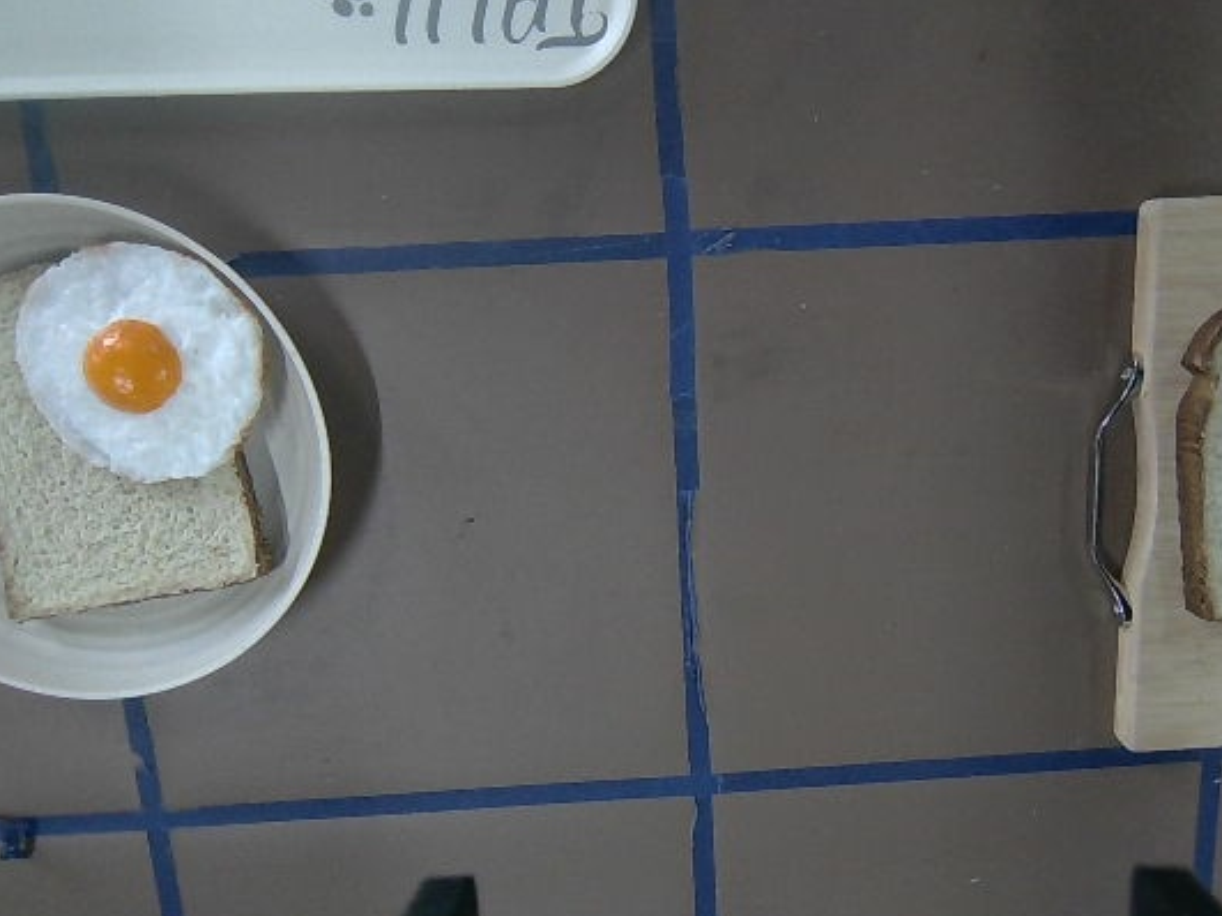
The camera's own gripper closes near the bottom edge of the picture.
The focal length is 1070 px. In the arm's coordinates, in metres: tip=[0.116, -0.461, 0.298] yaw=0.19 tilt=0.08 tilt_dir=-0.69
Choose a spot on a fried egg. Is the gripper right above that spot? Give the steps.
Fried egg: at (139, 346)
Where the gripper would land: (712, 525)
Offset right in the picture: about -0.215 m
Offset up in the picture: about 0.080 m
Picture right, in the arm's axes = (cos(yaw), sin(yaw)) = (cos(0.19), sin(0.19)) = (0.982, 0.189)
Picture up, in the arm's axes = (-sin(yaw), cos(yaw)) = (-0.189, 0.982)
Move = offset right * picture right + offset up * picture up = -0.215 * (0.982, 0.189) + 0.080 * (-0.189, 0.982) = (-0.226, 0.038) m
Target = tip + move = (0.116, -0.461) + (-0.226, 0.038) = (-0.110, -0.423) m
Distance to move = sqrt((-0.226)^2 + 0.038^2) = 0.229 m
Lined up (within 0.02 m)? 0.229 >= 0.02, so no
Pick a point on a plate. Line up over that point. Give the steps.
Plate: at (157, 645)
Where the gripper would land: (712, 525)
Offset right in the picture: about -0.231 m
Offset up in the picture: about -0.042 m
Picture right, in the arm's axes = (cos(yaw), sin(yaw)) = (cos(0.19), sin(0.19)) = (0.982, 0.189)
Picture up, in the arm's axes = (-sin(yaw), cos(yaw)) = (-0.189, 0.982)
Move = offset right * picture right + offset up * picture up = -0.231 * (0.982, 0.189) + (-0.042) * (-0.189, 0.982) = (-0.219, -0.085) m
Target = tip + move = (0.116, -0.461) + (-0.219, -0.085) = (-0.103, -0.546) m
Distance to move = sqrt((-0.219)^2 + (-0.085)^2) = 0.235 m
Lined up to begin with (within 0.02 m)? 0.235 >= 0.02, so no
